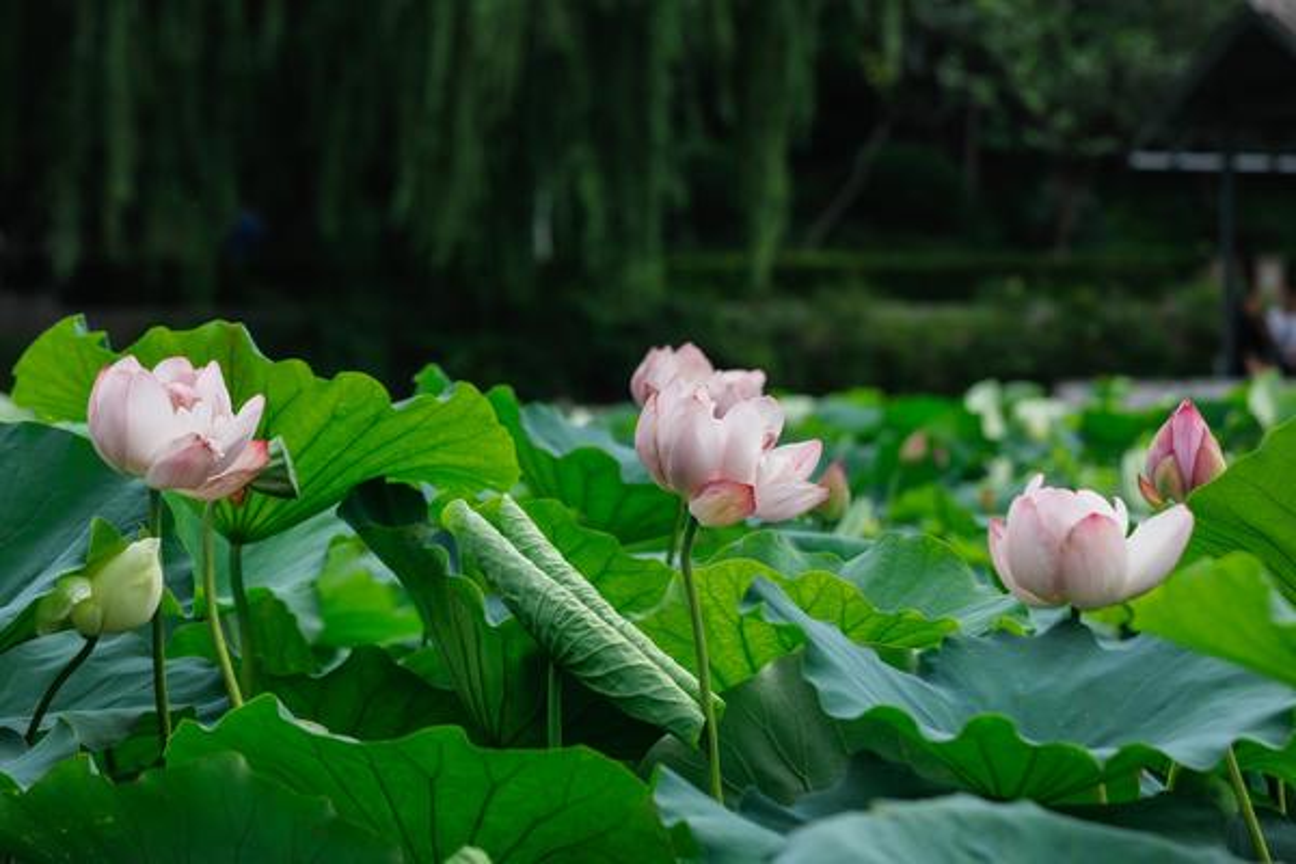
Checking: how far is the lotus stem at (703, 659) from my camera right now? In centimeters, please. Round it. 261
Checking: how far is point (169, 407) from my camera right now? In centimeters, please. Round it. 276
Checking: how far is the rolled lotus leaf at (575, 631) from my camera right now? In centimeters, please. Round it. 265
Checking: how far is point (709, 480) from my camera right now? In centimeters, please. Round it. 273
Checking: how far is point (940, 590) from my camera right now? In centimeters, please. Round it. 319
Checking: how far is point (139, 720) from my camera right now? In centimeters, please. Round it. 293
